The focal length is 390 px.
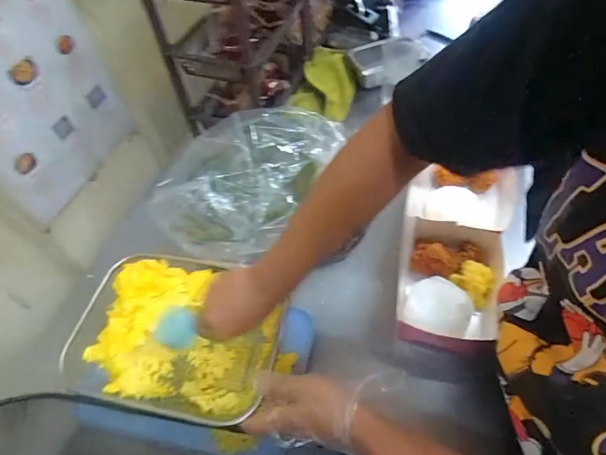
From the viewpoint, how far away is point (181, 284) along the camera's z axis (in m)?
0.582

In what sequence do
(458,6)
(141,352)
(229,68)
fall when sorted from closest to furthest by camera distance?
(141,352) < (229,68) < (458,6)

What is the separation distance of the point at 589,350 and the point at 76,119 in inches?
32.62

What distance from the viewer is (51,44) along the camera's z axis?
660 mm

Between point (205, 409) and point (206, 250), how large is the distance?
0.716 feet

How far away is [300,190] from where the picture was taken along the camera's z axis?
614mm

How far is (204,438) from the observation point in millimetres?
496

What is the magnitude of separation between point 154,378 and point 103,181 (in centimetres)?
46.2

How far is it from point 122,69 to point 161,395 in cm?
78.5

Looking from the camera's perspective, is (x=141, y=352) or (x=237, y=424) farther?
(x=141, y=352)

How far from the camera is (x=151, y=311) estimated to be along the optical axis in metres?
0.552

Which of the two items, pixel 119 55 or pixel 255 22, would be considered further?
pixel 119 55

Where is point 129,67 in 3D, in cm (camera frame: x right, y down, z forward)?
(-42.3, -38.9, 95.9)

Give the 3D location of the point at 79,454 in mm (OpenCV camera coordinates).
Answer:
(-292, 296, 514)

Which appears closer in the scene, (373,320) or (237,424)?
(237,424)

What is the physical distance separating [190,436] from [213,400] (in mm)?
52

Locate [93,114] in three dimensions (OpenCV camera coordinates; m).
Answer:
(-0.405, -0.218, 0.763)

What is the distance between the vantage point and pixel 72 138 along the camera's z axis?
737 millimetres

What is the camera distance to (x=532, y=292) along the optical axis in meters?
0.412

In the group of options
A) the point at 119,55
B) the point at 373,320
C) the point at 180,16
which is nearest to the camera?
the point at 373,320

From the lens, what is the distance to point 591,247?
0.879 feet

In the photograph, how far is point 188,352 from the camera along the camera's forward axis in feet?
1.839

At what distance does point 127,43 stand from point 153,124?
0.274 meters
